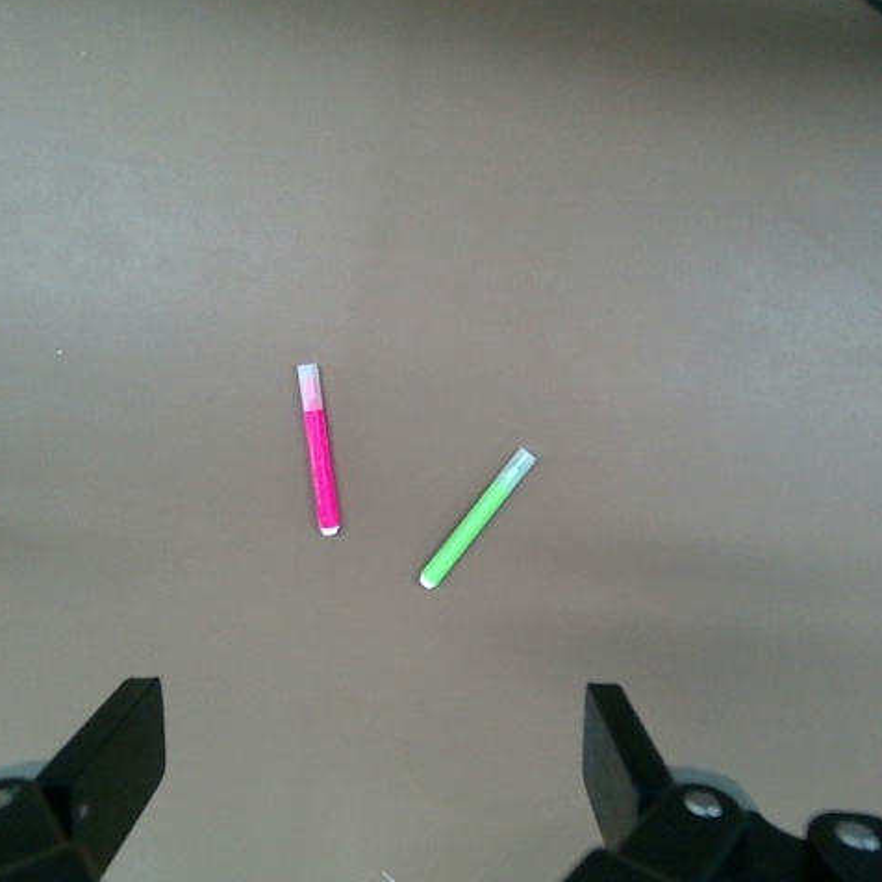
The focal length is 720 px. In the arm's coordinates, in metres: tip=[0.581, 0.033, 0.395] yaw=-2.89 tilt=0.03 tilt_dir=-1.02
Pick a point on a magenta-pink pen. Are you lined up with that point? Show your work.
Magenta-pink pen: at (306, 373)
Going straight down, the gripper lands at: (415, 473)
Error right in the image ≈ -0.081 m
Error up in the image ≈ 0.079 m
Image right, in the arm's axes = (cos(yaw), sin(yaw)) = (cos(-2.89), sin(-2.89)) = (-0.969, -0.249)
Image up, in the arm's axes = (-sin(yaw), cos(yaw)) = (0.249, -0.969)
Move = error right × image right + error up × image up = -0.081 × (-0.969, -0.249) + 0.079 × (0.249, -0.969) = (0.098, -0.056) m
New position = tip + move = (0.581, 0.033) + (0.098, -0.056) = (0.679, -0.023) m
Length of the move = √(0.098² + (-0.056)²) = 0.113 m
Lined up (within 0.02 m)? 0.113 ≥ 0.02, so no
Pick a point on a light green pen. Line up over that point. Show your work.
Light green pen: at (521, 464)
Going straight down, the gripper lands at: (415, 473)
Error right in the image ≈ 0.083 m
Error up in the image ≈ 0.008 m
Image right, in the arm's axes = (cos(yaw), sin(yaw)) = (cos(-2.89), sin(-2.89)) = (-0.969, -0.249)
Image up, in the arm's axes = (-sin(yaw), cos(yaw)) = (0.249, -0.969)
Move = error right × image right + error up × image up = 0.083 × (-0.969, -0.249) + 0.008 × (0.249, -0.969) = (-0.078, -0.028) m
New position = tip + move = (0.581, 0.033) + (-0.078, -0.028) = (0.503, 0.005) m
Length of the move = √((-0.078)² + (-0.028)²) = 0.083 m
Lined up before the move (within 0.02 m)? 0.083 ≥ 0.02, so no
